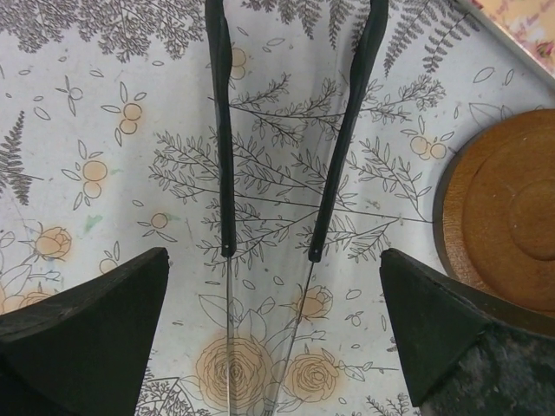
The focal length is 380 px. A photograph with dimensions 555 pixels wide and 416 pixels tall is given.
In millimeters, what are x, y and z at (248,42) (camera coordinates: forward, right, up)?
(195, -15, 86)

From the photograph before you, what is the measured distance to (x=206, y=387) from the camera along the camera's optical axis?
0.640 feet

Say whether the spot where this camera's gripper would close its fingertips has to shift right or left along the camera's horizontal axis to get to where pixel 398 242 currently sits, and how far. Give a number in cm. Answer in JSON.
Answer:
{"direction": "right", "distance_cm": 6.4}

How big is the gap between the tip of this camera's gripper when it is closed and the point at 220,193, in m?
0.060

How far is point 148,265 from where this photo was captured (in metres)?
0.126

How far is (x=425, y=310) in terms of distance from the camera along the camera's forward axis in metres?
0.105

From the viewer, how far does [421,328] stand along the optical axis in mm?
109

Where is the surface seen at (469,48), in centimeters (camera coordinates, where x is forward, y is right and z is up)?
(19.4, 10.0, 8.3)

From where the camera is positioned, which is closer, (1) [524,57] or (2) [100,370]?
(2) [100,370]

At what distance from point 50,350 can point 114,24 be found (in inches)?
7.03

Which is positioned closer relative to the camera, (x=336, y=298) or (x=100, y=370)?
(x=100, y=370)

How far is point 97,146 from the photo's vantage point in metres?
0.195

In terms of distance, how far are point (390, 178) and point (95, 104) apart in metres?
0.158

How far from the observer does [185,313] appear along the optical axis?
7.68 inches

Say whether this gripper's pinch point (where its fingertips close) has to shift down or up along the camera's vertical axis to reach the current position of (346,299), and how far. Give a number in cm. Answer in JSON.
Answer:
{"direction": "down", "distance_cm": 2.8}

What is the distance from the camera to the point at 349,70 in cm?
19.4

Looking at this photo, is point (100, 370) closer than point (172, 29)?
Yes

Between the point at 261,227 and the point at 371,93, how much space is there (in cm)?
9.0

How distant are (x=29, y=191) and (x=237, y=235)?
112 millimetres

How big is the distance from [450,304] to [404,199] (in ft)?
0.363

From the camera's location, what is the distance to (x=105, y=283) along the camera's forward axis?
0.103 metres

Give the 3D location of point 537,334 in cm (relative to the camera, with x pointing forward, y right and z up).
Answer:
(6.4, 4.5, -2.2)

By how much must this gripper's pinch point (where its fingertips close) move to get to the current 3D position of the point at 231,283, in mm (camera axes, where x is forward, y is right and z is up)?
(46, -23, -19)

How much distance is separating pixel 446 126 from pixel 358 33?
0.218ft

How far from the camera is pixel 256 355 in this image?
0.195 meters
